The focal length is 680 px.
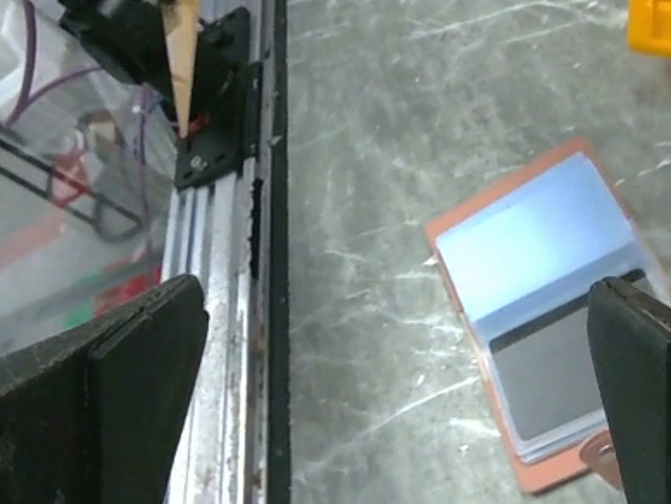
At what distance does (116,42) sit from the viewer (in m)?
0.508

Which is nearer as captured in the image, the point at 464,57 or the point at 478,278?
the point at 478,278

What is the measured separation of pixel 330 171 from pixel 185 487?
22.6 centimetres

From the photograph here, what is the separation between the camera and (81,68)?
90.6cm

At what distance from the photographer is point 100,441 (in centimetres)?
10.7

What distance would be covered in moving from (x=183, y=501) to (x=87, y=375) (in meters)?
0.364

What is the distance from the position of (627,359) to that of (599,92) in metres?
0.305

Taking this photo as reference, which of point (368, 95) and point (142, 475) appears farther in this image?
point (368, 95)

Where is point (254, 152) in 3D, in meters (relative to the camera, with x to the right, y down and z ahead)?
(-0.065, -0.081, 0.558)

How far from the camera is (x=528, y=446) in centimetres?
31.1

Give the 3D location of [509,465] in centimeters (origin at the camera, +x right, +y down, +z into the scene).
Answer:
(8.3, 10.1, 32.1)

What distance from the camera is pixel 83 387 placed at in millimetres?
102

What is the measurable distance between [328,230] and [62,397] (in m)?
0.373

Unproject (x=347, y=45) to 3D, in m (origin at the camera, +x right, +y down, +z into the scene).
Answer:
(0.010, -0.169, 0.548)

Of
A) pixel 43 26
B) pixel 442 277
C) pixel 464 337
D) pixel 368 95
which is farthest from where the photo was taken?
pixel 43 26

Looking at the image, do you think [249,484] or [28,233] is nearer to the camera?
[249,484]

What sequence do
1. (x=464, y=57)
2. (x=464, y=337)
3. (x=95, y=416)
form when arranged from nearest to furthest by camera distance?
(x=95, y=416), (x=464, y=337), (x=464, y=57)

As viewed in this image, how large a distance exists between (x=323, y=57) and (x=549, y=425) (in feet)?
1.199

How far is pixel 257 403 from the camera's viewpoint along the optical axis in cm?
44.6

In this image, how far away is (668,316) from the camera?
10.6cm

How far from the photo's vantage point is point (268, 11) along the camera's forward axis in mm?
648

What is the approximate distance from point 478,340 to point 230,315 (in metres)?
0.199

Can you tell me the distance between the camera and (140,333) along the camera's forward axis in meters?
0.121
